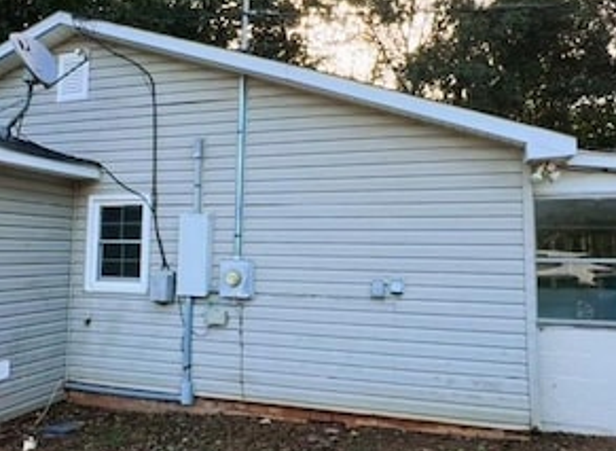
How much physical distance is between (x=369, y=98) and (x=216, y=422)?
3.77 metres

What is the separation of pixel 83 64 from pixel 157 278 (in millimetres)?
2955

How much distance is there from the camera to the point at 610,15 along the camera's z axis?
15.5 meters

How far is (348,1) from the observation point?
16767 millimetres

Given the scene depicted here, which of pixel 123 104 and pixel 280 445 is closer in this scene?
pixel 280 445

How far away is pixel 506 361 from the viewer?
233 inches

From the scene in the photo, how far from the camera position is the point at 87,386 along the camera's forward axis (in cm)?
691

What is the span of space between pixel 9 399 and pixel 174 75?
4.00m

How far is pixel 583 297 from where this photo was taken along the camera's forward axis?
5.95 m

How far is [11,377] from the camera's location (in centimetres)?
608

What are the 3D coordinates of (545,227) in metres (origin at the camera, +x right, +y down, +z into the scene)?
(2.30, 0.00, 5.99)

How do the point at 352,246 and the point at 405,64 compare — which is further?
the point at 405,64

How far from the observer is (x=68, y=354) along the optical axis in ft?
22.9

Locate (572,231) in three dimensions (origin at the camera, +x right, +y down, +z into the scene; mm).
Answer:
(2566, 40, 5993)

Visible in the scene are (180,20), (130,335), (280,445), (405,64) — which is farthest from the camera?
(405,64)

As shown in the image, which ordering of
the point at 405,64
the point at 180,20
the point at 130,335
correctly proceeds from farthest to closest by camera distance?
the point at 405,64 → the point at 180,20 → the point at 130,335

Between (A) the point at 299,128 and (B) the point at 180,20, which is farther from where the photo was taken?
(B) the point at 180,20

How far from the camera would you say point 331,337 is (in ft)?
20.8

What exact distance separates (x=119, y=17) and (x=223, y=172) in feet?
26.4

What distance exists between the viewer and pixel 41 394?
6563 millimetres

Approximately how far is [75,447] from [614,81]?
15.2 metres

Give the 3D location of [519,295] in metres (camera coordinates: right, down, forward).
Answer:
(2.01, 0.65, 5.89)

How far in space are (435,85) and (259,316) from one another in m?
11.3
